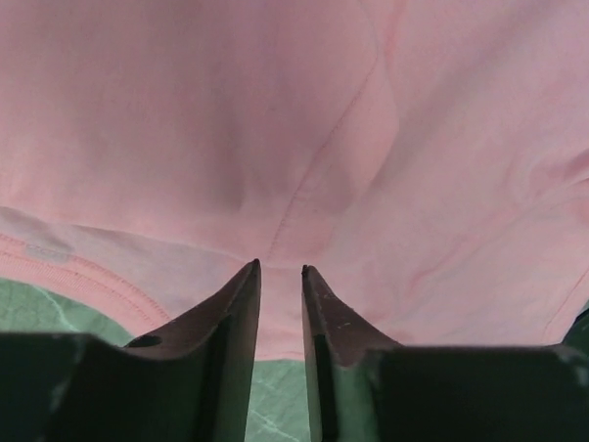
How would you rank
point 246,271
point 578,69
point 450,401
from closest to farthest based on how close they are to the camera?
point 450,401 → point 246,271 → point 578,69

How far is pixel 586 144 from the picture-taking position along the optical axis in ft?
0.674

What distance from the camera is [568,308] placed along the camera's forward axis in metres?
0.301

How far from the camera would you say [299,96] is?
0.504ft

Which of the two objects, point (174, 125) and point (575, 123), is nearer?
point (174, 125)

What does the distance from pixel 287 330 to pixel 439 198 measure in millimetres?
117

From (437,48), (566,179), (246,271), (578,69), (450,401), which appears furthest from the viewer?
(566,179)

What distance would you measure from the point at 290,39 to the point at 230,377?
0.116 metres

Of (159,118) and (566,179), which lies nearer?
(159,118)

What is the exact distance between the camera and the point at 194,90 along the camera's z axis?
14.3cm

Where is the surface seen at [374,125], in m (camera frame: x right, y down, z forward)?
(0.035, -0.042, 0.169)

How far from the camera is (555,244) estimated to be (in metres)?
0.249

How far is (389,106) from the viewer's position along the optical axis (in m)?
0.165

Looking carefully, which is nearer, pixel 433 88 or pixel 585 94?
pixel 433 88

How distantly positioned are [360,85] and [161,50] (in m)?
0.077

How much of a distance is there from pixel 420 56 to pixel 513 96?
5.6 centimetres

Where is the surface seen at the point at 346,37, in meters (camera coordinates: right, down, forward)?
(0.020, -0.069, 0.145)

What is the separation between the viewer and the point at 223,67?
141 mm

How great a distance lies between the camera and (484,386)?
31 millimetres

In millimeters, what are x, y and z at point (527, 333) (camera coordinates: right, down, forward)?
(192, 93, 309)

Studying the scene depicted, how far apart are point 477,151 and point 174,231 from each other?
0.152m

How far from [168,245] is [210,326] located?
10.2 cm

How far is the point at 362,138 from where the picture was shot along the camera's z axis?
0.561 feet
